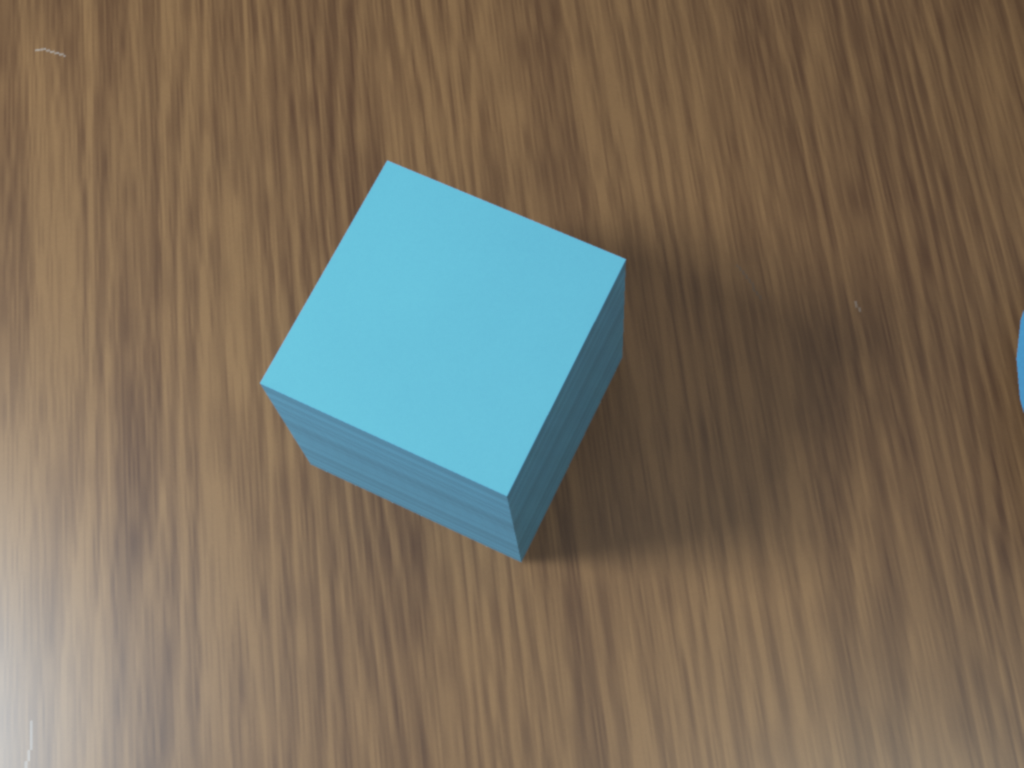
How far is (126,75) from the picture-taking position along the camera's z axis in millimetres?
351

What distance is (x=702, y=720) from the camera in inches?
11.50

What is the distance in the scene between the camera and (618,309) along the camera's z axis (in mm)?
288

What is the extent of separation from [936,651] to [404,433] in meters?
0.117

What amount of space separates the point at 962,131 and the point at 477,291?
0.131 metres

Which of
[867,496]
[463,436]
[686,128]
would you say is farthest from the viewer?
[686,128]

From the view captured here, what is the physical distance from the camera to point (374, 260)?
0.275m

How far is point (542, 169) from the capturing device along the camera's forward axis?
0.336 m

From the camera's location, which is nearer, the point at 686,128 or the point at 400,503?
the point at 400,503

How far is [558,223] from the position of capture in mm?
332

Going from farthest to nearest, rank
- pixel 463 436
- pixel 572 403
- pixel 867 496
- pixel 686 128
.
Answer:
pixel 686 128, pixel 867 496, pixel 572 403, pixel 463 436

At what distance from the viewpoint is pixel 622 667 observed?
29.7 cm

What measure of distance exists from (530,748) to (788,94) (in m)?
0.158

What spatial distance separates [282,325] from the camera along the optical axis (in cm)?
32.7

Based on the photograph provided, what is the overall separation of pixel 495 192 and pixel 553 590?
3.64 inches

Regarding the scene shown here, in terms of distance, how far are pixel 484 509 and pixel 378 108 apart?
114 millimetres

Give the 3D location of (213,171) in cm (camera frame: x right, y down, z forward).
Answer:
(-6.9, -4.9, 34.1)

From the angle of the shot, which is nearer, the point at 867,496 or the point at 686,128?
the point at 867,496

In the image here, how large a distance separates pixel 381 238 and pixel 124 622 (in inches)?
3.90

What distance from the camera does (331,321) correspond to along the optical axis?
0.891 ft

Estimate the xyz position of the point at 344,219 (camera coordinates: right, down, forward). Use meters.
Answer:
(-0.038, -0.037, 0.335)

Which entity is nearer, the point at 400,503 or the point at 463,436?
the point at 463,436

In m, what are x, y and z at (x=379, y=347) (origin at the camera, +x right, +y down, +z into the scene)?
(-0.024, -0.007, 0.269)
